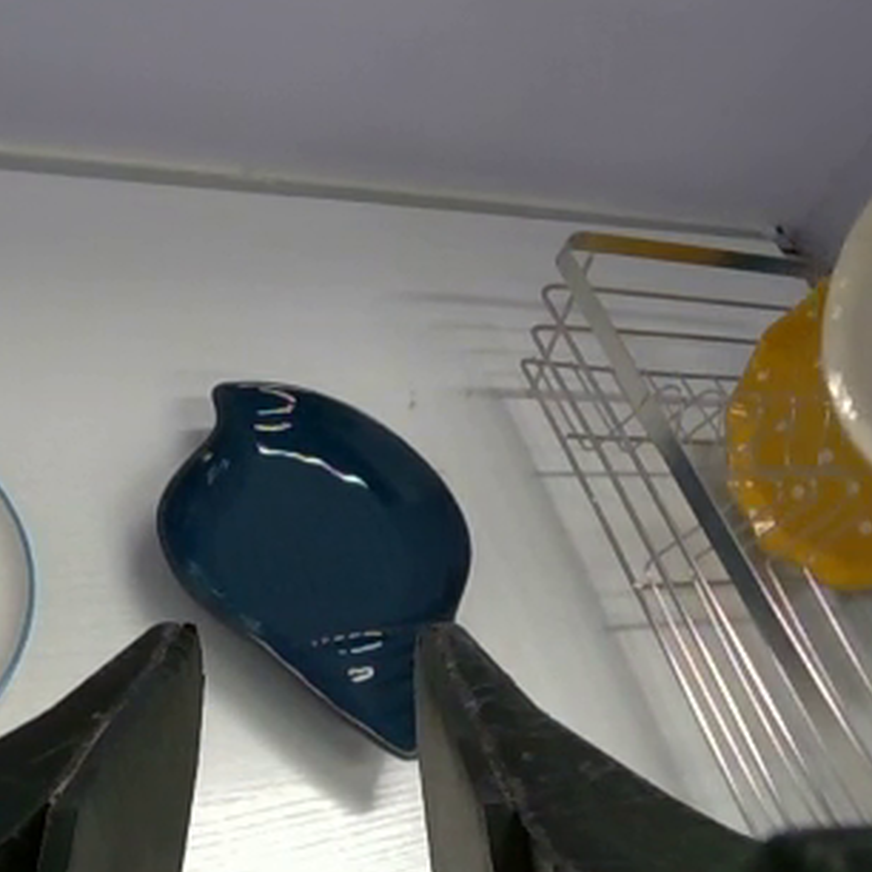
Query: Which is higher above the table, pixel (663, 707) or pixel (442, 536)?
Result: pixel (442, 536)
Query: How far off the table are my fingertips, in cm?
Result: 29 cm
